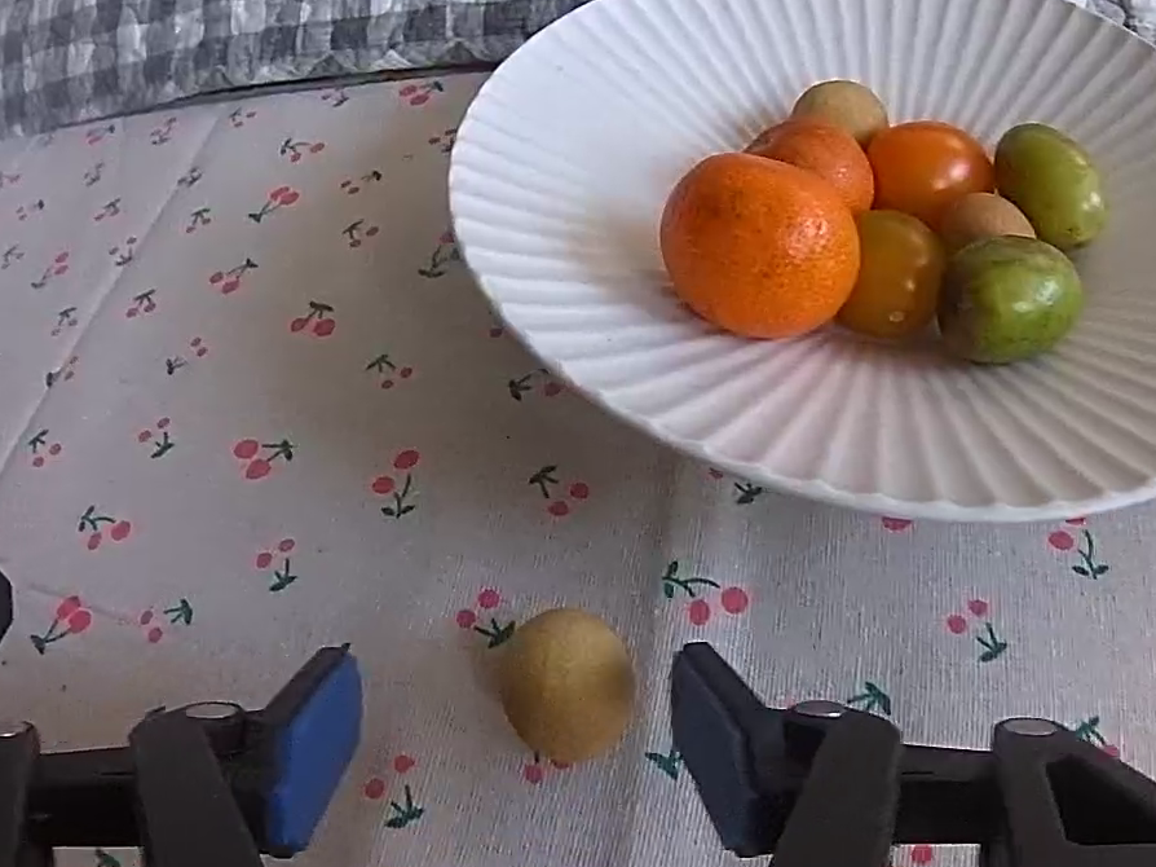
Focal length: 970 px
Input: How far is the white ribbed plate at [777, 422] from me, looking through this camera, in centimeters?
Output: 18 cm
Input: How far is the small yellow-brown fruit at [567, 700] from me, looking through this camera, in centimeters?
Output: 16 cm
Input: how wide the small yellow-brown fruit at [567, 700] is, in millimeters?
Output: 25 mm
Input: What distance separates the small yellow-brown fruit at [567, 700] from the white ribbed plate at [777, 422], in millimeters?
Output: 64 mm
